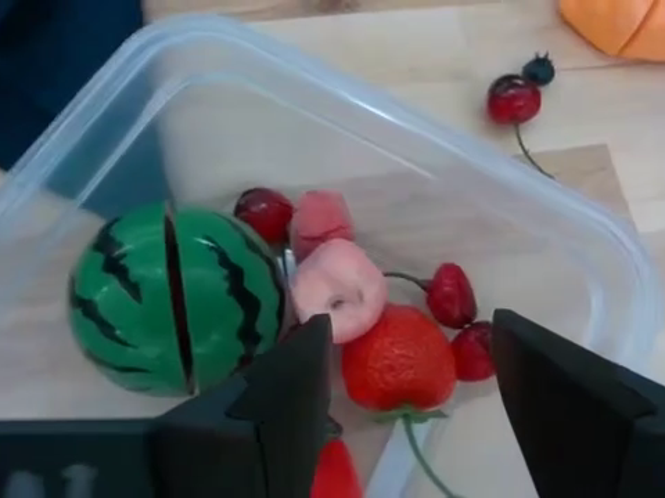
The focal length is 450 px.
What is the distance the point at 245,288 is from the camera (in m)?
0.14

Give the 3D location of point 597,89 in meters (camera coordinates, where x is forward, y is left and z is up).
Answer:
(0.222, -0.138, 0.083)

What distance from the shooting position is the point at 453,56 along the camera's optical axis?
8.89 inches

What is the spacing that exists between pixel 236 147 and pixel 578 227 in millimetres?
161

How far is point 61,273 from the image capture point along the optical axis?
191 mm

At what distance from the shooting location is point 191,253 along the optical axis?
13.5cm

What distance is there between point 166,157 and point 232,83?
0.154 feet

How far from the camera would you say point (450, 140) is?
211 mm

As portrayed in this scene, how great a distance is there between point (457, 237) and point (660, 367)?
0.348 feet

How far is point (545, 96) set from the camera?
0.22 metres

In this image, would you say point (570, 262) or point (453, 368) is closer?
point (453, 368)

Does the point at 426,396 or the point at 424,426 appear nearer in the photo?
the point at 426,396

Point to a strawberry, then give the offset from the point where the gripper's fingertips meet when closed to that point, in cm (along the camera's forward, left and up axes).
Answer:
(398, 363), offset (3.2, -0.2, -1.6)

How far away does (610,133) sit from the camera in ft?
0.71

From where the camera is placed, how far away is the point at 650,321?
0.623ft

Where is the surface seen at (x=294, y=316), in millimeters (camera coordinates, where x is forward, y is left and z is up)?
(148, 12, -22)

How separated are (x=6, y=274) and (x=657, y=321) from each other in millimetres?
278

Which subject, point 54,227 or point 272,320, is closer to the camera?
point 272,320
